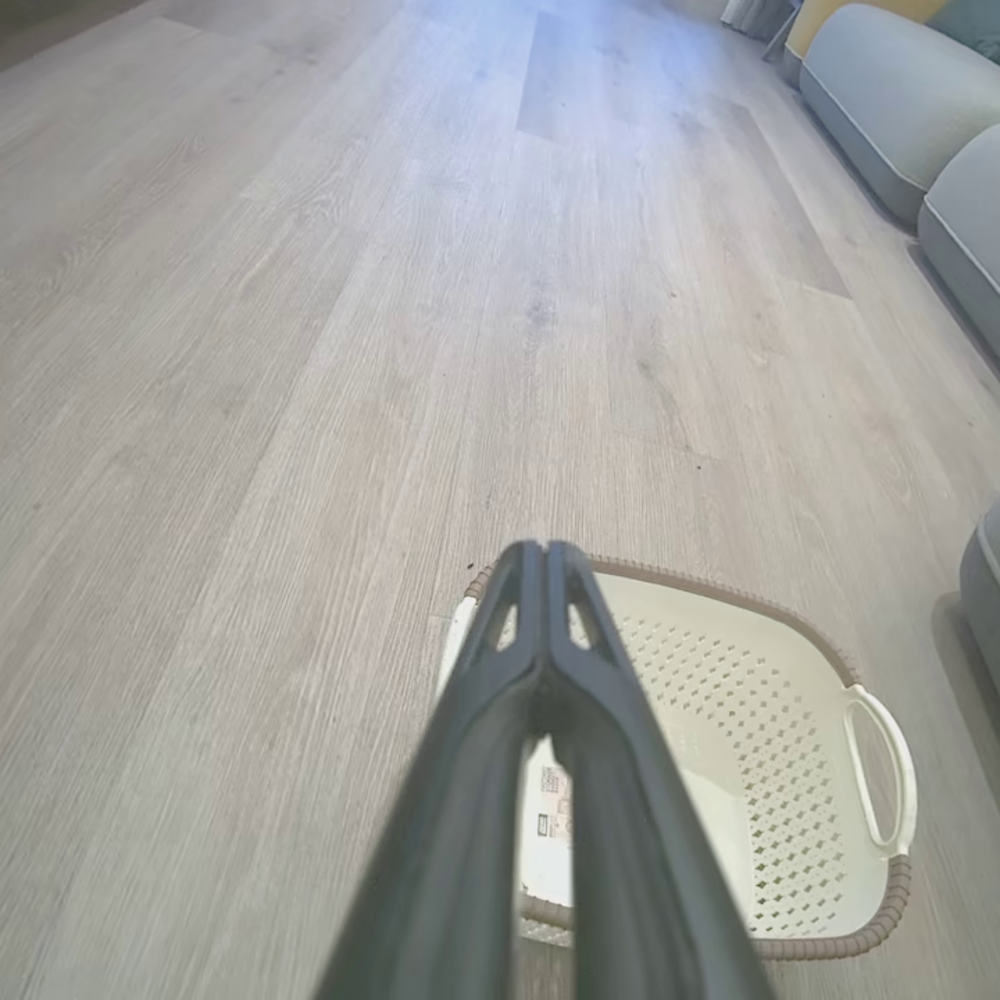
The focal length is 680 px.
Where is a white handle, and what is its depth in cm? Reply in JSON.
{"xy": [896, 842], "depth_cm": 41.3}
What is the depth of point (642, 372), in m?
0.983
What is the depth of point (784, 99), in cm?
254.2
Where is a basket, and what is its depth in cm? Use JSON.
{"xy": [761, 699], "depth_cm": 55.7}
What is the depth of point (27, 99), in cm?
98.9
